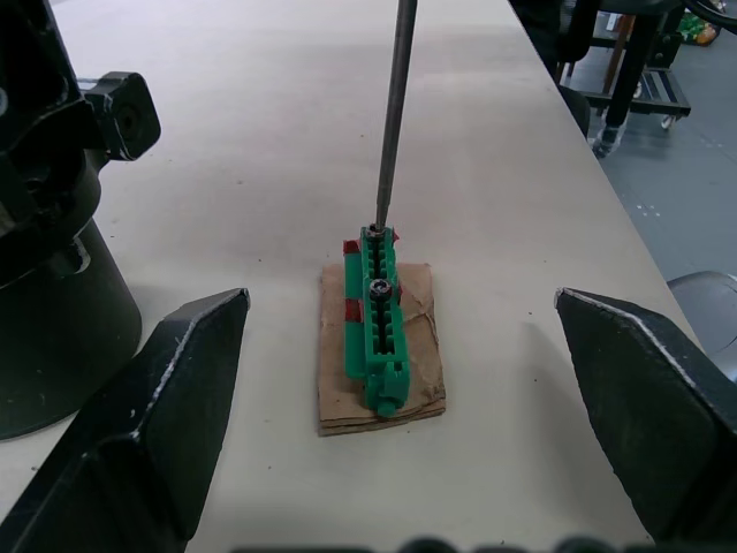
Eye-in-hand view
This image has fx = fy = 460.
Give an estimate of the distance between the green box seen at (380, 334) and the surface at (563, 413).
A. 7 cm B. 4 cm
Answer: B. 4 cm
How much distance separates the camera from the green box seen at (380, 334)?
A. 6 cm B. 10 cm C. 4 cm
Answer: B. 10 cm
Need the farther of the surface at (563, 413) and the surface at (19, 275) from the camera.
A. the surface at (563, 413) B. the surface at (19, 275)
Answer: A. the surface at (563, 413)
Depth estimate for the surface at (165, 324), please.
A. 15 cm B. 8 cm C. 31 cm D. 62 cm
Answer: B. 8 cm
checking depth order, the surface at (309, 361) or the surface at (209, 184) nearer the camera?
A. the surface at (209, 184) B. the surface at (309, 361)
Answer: B. the surface at (309, 361)
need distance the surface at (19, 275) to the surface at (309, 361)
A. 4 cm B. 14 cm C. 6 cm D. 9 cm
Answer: C. 6 cm
